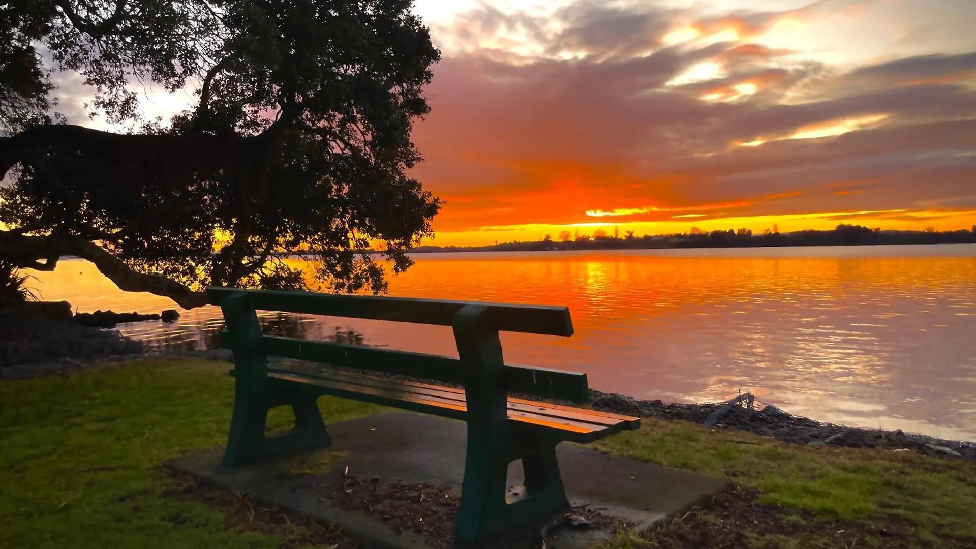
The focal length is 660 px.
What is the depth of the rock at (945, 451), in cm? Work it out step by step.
Endpoints: (926, 444), (961, 455)
True size ≈ 35.3 cm
Size in the image = sqrt((961 - 926)^2 + (455 - 444)^2) = 37 px
Depth = focal length * true size / size in the image = 660 * 35.3 / 37 = 629.7 cm
